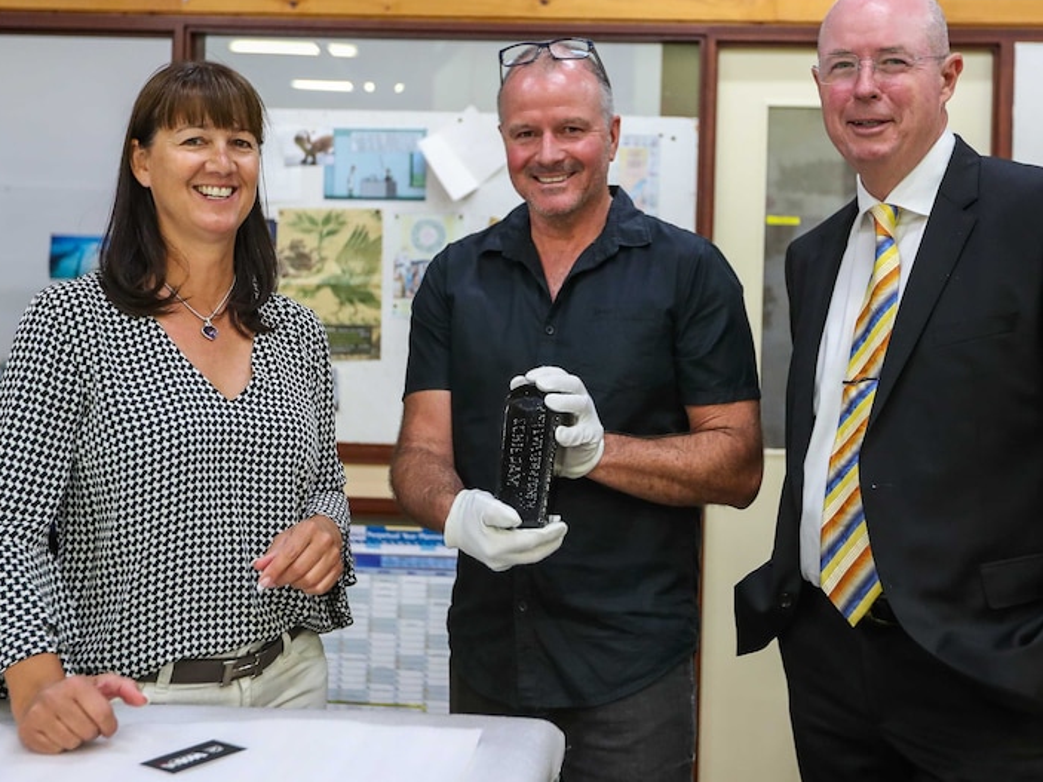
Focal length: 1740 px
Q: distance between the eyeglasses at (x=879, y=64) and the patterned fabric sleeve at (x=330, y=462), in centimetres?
92
